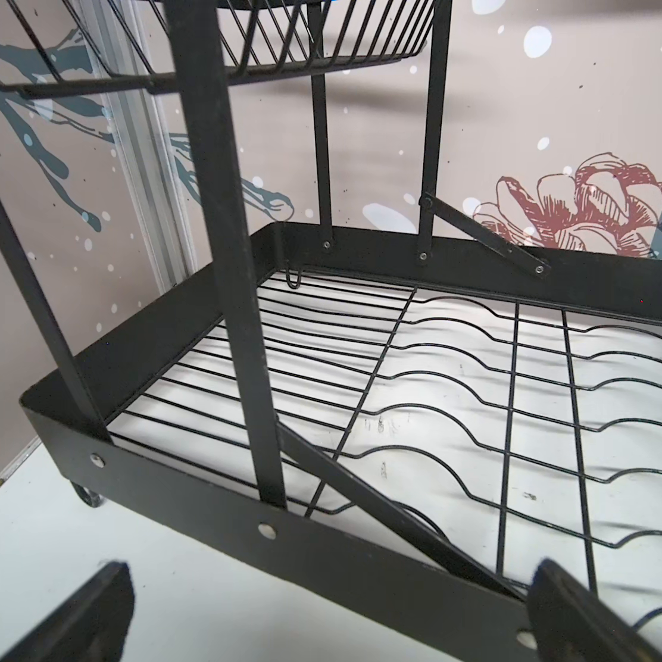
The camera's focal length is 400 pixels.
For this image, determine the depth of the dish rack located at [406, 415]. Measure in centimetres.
27

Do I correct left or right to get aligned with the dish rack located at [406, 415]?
right

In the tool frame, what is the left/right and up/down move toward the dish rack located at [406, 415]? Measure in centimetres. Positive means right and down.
[6, 7]

